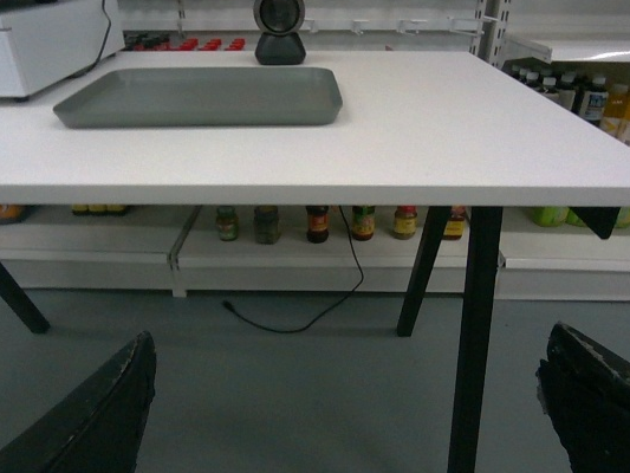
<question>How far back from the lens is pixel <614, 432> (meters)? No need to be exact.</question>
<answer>~0.08 metres</answer>
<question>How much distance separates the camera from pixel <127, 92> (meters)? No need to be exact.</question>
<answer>~0.68 metres</answer>
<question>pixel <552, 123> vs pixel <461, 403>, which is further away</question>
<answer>pixel <461, 403></answer>
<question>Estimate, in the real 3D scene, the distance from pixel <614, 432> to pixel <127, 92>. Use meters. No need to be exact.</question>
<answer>~0.73 metres</answer>
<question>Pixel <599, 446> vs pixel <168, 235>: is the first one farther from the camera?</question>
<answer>no</answer>
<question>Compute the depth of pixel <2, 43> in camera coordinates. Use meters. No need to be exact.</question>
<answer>~0.59 metres</answer>
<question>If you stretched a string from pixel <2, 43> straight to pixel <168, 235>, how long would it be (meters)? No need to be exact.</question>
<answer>~0.89 metres</answer>
